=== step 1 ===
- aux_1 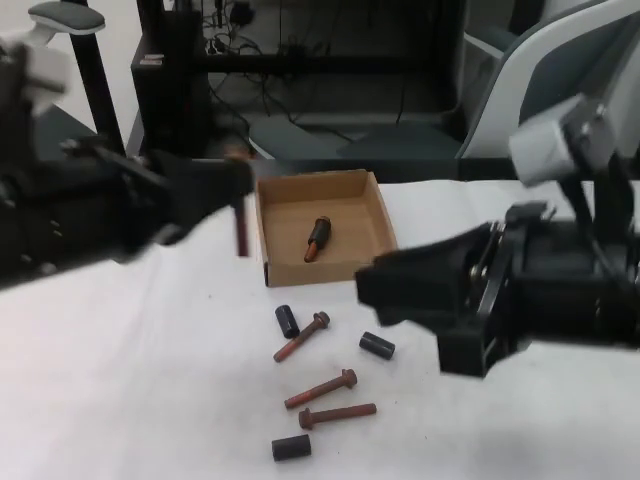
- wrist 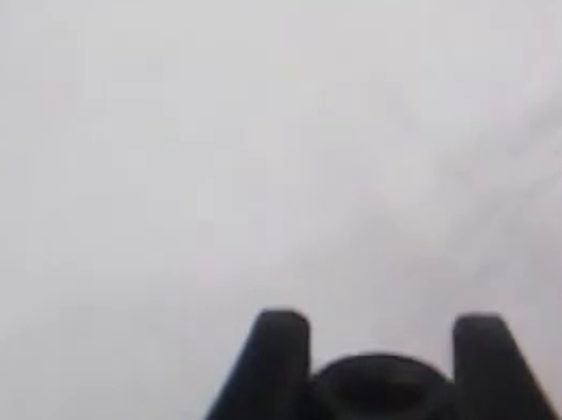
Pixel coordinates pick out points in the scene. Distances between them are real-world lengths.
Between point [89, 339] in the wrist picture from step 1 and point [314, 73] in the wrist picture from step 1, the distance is 14.6 centimetres.
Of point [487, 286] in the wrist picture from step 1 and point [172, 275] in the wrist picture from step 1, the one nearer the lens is point [487, 286] in the wrist picture from step 1.
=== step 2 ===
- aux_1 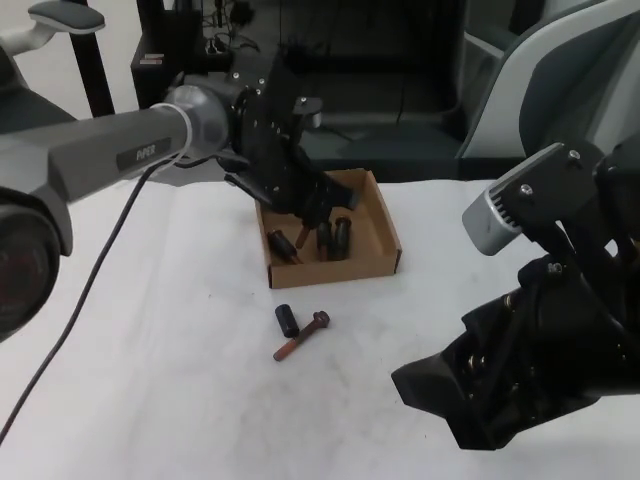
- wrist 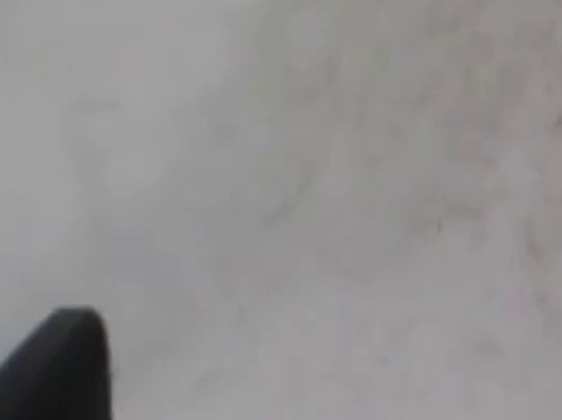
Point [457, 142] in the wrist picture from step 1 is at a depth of 42.0 centimetres.
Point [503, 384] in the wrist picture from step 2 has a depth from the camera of 30.2 centimetres.
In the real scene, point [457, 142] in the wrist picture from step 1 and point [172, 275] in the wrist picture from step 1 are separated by 13.0 centimetres, point to point.
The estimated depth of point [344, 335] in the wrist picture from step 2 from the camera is 31.6 centimetres.
